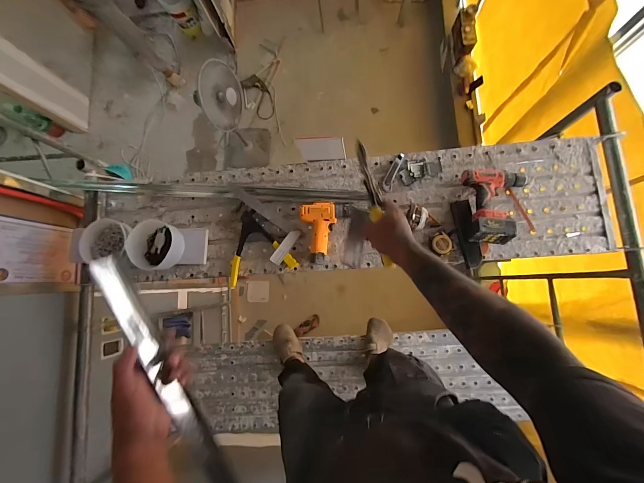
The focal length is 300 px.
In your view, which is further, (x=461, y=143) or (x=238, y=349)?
(x=461, y=143)

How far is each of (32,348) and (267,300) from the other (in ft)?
5.437

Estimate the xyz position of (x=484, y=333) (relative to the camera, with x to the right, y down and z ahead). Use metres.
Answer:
(0.216, 0.122, 0.395)

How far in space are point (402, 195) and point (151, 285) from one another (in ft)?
4.482

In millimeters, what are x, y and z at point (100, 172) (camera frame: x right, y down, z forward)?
(-838, -261, 1124)

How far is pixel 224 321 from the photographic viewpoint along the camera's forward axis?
2296mm

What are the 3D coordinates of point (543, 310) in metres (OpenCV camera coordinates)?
(1.278, 0.395, 1.715)

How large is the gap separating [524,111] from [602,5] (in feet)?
2.075

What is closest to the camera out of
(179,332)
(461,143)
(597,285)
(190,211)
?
(190,211)

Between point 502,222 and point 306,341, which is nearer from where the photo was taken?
point 502,222

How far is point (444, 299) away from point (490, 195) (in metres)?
0.617

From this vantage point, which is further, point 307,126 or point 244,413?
point 307,126

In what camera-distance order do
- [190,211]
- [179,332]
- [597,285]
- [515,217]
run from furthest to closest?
[179,332] → [597,285] → [190,211] → [515,217]

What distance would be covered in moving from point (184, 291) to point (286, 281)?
38.33 inches

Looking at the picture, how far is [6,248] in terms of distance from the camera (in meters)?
0.954

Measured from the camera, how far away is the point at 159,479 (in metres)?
0.367

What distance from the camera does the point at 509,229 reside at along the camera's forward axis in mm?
831

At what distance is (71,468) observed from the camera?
1022mm

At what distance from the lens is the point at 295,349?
1.333m

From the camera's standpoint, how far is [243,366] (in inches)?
53.98

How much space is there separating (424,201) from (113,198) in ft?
3.611

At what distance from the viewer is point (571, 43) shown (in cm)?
145.7

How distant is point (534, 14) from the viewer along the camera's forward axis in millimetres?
1717
